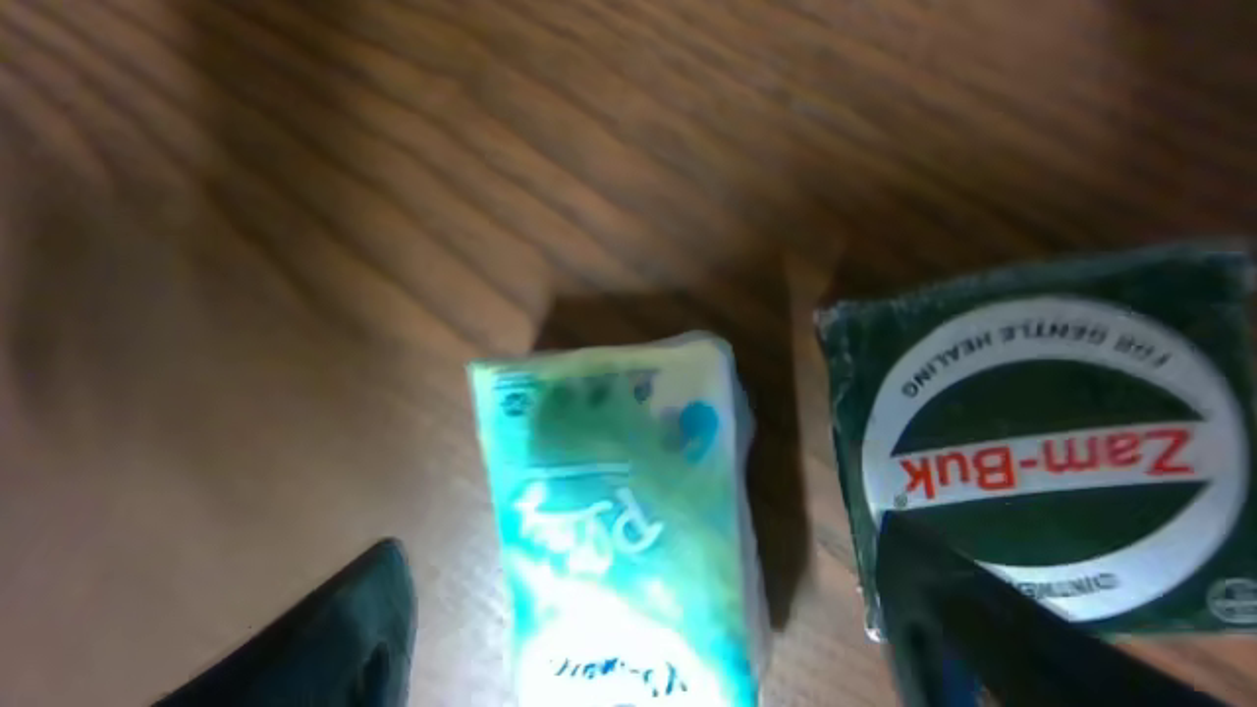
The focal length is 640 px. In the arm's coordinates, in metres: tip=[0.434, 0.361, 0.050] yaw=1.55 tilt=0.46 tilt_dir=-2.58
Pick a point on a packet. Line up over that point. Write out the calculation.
Packet: pixel (613, 425)
Where the gripper would land: (657, 532)
Gap right in the picture ≈ -0.008 m
Gap up in the picture ≈ 0.020 m
Picture right, in the arm's axes = (cos(yaw), sin(yaw)) = (cos(1.55), sin(1.55)) = (0.021, 1.000)
Picture up, in the arm's axes = (-sin(yaw), cos(yaw)) = (-1.000, 0.021)
Move = gap right × picture right + gap up × picture up = -0.008 × (0.021, 1.000) + 0.020 × (-1.000, 0.021) = (-0.020, -0.008) m
Goal = tip + move = (0.434, 0.361) + (-0.020, -0.008) = (0.414, 0.353) m
Distance to move = √((-0.020)² + (-0.008)²) = 0.022 m
Lined up before the move (within 0.02 m)? 0.022 ≥ 0.02, so no
